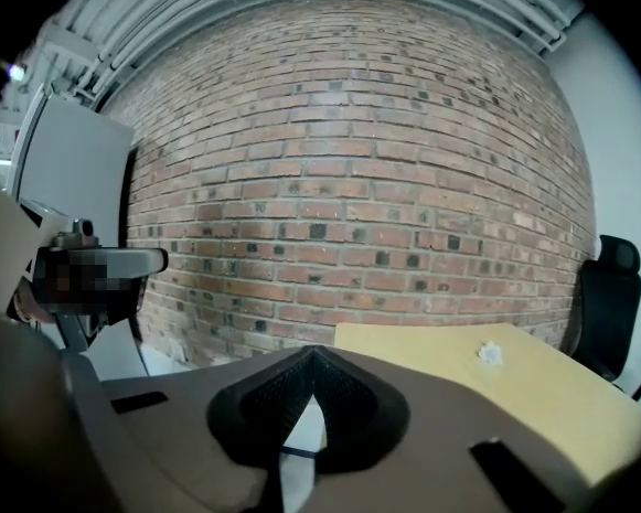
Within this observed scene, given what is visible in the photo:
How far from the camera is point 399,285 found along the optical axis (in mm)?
423

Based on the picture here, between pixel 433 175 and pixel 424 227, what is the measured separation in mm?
149

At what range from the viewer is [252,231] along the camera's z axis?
0.458m

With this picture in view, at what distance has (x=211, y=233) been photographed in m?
0.475

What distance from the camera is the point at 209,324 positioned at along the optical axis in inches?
20.03

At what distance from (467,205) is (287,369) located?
1.865 feet

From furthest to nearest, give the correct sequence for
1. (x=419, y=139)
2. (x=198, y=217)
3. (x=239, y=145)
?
(x=198, y=217) > (x=239, y=145) > (x=419, y=139)

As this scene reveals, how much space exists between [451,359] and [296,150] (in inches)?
25.03

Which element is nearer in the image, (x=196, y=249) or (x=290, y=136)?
(x=290, y=136)

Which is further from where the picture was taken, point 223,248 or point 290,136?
point 223,248

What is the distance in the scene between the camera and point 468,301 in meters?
0.400

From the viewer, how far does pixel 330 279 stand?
443 mm

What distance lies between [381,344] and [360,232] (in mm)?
278

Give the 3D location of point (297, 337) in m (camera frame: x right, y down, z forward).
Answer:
(-0.069, 0.244, 0.470)

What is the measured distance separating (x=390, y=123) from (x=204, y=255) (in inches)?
27.50

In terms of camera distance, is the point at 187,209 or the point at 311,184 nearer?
the point at 311,184

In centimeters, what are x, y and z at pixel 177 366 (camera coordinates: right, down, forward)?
(-70.5, 53.9, 56.2)

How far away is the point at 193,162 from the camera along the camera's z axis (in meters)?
0.465

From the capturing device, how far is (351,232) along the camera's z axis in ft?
1.400

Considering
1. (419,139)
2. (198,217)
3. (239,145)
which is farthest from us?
(198,217)

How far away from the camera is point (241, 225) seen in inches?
18.13

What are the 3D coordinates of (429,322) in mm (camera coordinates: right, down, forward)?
(321, 191, 419)

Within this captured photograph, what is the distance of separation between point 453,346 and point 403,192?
40.5 centimetres
